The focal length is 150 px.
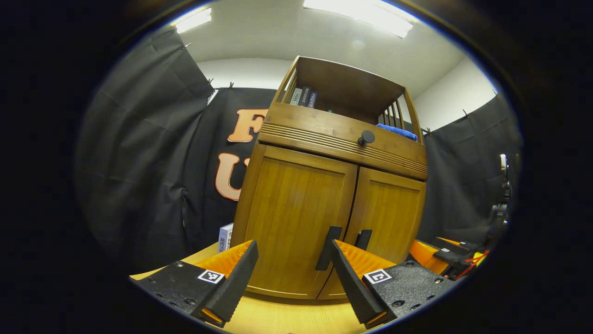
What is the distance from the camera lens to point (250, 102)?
3.068ft

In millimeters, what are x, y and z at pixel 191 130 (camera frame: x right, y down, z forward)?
(-716, -314, 818)

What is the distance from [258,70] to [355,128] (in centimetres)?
171.4

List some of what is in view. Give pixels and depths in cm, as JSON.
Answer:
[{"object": "small box", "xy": [225, 236], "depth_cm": 45.9}, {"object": "blue cloth", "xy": [396, 131], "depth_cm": 41.5}, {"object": "round dark knob", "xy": [367, 137], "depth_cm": 34.2}]

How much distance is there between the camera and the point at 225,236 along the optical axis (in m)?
0.460

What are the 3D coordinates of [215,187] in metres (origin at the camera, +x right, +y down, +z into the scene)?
(-0.491, 0.119, 0.828)

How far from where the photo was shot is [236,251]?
114 millimetres

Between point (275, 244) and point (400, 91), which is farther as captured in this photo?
point (400, 91)

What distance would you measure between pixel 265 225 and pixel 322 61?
815mm

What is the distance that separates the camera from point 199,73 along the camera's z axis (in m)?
0.669

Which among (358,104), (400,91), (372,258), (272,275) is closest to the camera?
(372,258)

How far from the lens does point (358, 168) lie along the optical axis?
1.218 ft

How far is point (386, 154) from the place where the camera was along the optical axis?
1.210ft

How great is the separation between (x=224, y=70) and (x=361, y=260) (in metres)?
2.294

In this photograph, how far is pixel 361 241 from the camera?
312 millimetres

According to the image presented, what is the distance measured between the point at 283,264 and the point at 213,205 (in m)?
0.687

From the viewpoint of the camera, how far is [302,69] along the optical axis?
2.006ft

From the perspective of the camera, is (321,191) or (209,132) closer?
(321,191)
